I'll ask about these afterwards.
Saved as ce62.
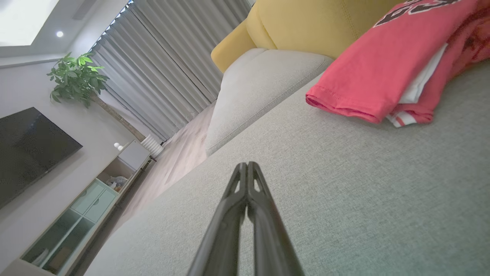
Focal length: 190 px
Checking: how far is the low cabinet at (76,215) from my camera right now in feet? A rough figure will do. 6 feet
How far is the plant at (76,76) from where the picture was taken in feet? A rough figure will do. 9 feet
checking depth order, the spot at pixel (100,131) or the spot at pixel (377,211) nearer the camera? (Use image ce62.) the spot at pixel (377,211)
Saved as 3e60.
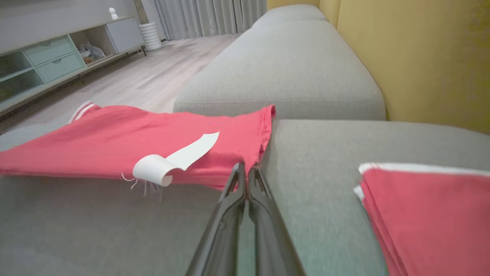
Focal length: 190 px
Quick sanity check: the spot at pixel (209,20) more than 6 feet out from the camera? yes
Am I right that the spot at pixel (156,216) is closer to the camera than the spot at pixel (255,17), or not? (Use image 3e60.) yes
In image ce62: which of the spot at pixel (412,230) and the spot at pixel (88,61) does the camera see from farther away the spot at pixel (88,61)
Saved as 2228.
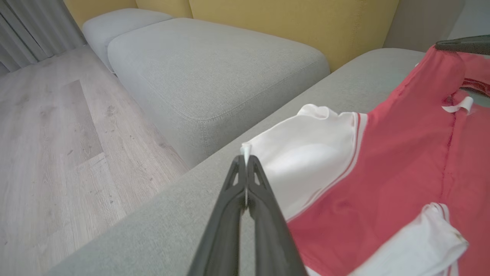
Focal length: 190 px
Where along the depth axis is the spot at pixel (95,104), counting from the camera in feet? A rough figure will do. 4 feet
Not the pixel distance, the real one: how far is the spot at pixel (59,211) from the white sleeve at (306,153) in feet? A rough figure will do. 3 feet
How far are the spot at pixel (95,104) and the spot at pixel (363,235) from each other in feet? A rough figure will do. 5 feet
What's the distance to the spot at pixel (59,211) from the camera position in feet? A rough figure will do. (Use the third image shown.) 2 feet
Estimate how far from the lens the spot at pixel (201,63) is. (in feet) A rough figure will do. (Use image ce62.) 11 feet
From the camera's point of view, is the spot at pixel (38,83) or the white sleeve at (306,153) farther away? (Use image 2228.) the spot at pixel (38,83)
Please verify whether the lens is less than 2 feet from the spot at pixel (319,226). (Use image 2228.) yes
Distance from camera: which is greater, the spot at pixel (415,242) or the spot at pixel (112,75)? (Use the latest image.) the spot at pixel (112,75)
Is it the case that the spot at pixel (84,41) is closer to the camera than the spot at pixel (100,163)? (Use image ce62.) no
